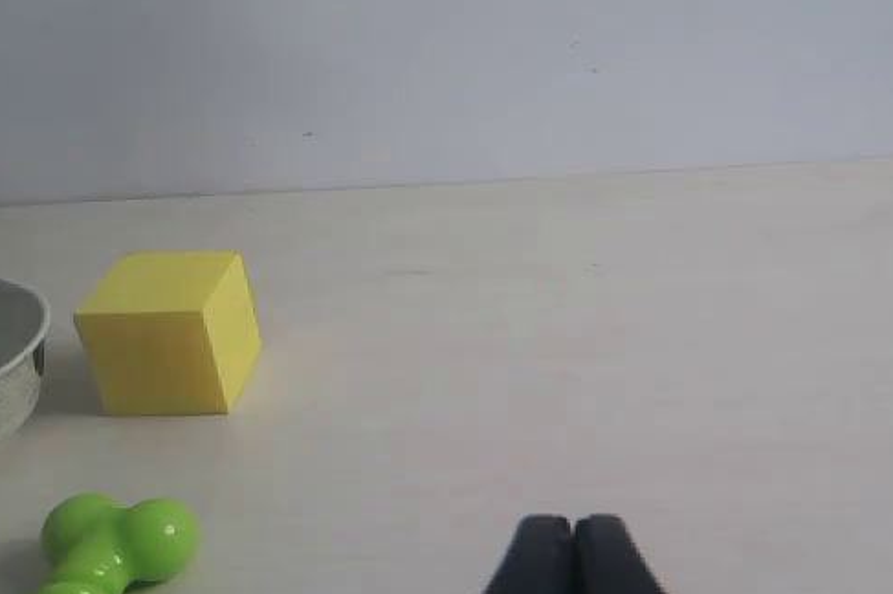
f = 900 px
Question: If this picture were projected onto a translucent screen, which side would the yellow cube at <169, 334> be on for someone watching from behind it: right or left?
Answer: right

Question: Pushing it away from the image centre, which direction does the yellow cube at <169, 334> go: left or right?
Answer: left

